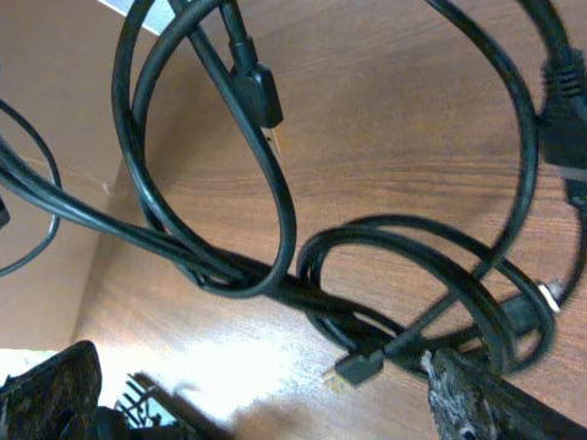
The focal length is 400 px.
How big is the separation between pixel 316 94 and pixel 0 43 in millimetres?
707

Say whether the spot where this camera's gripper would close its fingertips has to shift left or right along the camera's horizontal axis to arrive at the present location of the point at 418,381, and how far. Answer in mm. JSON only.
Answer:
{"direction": "right", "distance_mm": 112}

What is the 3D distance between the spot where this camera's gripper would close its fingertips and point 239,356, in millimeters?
435

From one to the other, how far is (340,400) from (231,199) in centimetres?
32.4

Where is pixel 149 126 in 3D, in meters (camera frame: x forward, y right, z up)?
(0.895, -0.332, 0.216)

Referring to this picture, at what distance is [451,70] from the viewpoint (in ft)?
1.299

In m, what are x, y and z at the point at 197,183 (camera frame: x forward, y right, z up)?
(0.678, -0.166, 0.062)

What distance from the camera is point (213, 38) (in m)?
0.777

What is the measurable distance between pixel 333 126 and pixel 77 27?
73.7 centimetres

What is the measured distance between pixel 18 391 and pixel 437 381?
8.3 cm

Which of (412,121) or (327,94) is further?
(327,94)

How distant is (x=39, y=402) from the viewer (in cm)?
6.6

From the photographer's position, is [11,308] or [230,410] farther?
[11,308]

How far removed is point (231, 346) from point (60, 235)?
0.589 meters

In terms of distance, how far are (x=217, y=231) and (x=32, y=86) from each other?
58.1cm

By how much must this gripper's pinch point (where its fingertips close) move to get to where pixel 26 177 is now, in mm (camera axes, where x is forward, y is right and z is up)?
(36, -86, 49)

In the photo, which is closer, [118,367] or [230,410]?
[230,410]

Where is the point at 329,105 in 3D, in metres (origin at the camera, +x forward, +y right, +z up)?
(0.502, 0.045, 0.143)

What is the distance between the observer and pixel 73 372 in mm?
77

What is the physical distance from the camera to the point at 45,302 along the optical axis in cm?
86.1

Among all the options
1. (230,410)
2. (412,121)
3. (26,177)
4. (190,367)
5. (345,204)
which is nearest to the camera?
(26,177)

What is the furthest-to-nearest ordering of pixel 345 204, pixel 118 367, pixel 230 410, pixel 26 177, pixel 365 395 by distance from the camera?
pixel 118 367
pixel 230 410
pixel 345 204
pixel 365 395
pixel 26 177

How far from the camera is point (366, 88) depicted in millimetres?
467

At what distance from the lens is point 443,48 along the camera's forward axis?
0.409 metres

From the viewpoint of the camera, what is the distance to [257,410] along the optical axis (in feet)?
1.507

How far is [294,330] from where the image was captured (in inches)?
17.73

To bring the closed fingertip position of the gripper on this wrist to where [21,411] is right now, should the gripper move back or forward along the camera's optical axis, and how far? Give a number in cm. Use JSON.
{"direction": "back", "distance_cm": 3.3}
